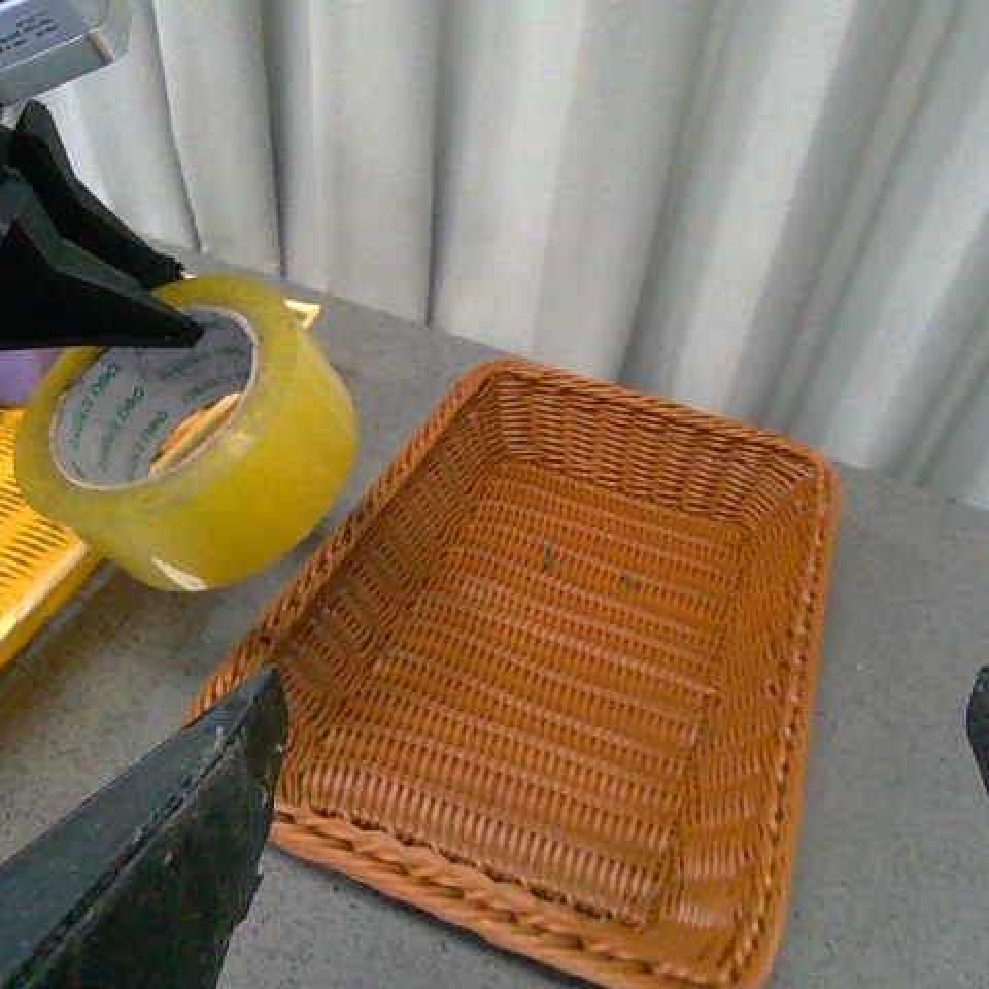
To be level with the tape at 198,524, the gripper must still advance 15.4cm.
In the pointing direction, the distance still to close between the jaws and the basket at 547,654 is 26.4cm.
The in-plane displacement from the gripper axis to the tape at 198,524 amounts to 12.3cm left and 7.1cm down.
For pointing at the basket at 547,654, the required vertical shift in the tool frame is down.
